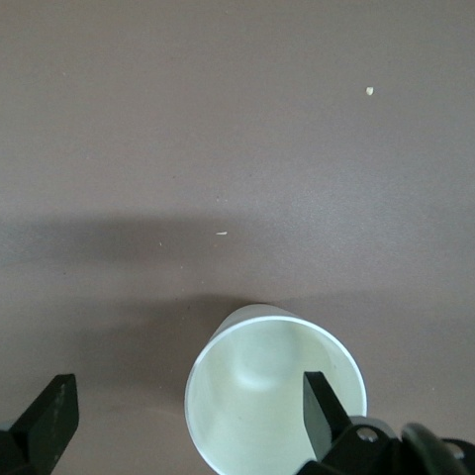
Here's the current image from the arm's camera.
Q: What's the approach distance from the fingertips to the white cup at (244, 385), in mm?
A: 64 mm.
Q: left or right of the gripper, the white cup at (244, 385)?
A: Right.
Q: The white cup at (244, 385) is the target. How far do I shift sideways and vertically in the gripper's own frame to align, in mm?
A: Right: 29 mm / down: 37 mm.
